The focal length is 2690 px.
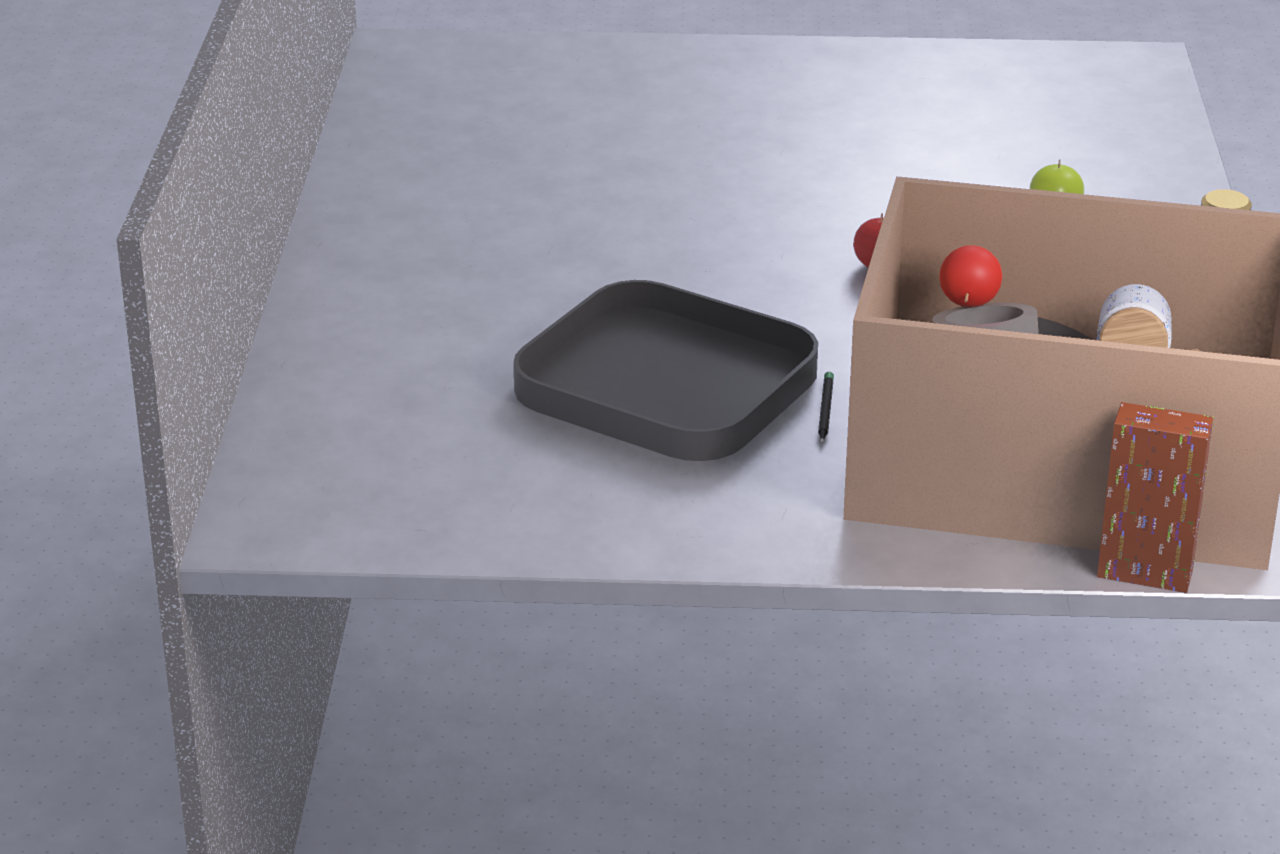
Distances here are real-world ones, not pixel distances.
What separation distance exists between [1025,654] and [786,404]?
937 mm

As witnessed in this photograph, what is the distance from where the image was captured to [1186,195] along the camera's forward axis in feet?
10.35

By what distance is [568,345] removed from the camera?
9.356 feet

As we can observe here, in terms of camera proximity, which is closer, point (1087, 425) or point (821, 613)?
point (1087, 425)

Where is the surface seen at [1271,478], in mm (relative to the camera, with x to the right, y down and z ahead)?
(577, 47, 2454)

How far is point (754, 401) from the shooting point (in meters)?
2.75

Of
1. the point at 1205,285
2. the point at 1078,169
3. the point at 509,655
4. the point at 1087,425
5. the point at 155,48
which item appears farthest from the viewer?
the point at 155,48

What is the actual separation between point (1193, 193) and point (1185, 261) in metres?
0.51

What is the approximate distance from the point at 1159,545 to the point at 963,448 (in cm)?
20.1

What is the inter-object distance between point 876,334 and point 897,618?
1211mm

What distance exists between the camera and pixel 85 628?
11.799ft

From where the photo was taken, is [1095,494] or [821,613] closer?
[1095,494]

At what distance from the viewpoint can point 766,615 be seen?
3623mm

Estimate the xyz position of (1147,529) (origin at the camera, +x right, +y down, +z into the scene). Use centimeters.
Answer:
(46.3, 9.4, 245.1)

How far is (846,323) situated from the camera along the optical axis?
289.8 centimetres

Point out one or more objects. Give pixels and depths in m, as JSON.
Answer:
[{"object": "box", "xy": [1154, 496], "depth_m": 2.431}, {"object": "pen", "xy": [826, 405], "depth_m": 2.735}]

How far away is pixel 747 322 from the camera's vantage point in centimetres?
285.8

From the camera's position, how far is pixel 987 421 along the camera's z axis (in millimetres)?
2486
